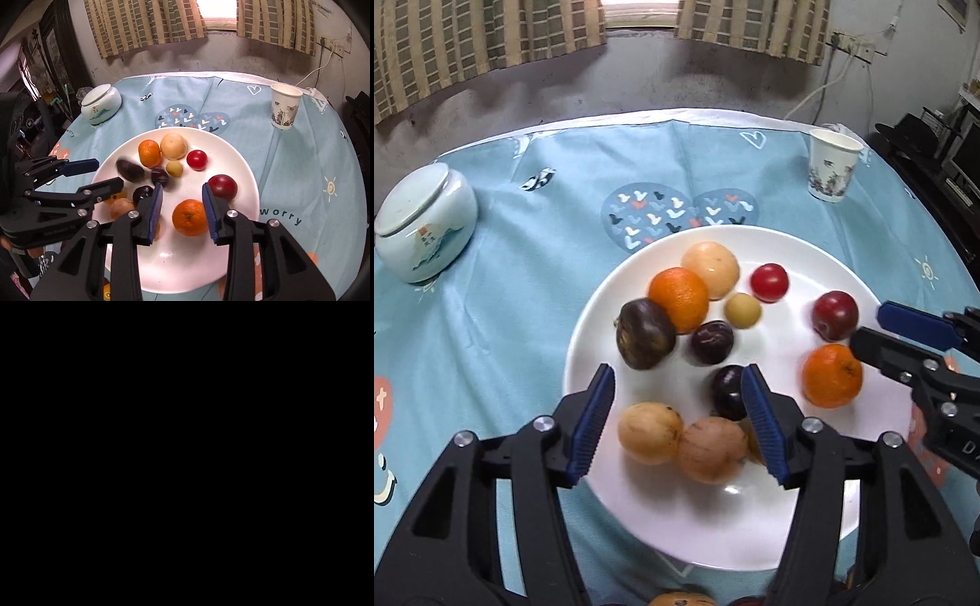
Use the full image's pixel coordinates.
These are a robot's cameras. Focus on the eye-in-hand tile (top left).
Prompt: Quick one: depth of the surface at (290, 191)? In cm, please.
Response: around 16.6 centimetres

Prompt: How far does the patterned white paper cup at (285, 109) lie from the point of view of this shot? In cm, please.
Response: around 21.0 centimetres

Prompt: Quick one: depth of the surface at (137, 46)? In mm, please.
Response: around 778 millimetres

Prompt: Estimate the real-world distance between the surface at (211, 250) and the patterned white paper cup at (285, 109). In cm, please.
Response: around 26.4 centimetres

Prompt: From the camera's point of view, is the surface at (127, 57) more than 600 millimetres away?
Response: yes

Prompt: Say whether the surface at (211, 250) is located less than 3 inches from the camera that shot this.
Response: no

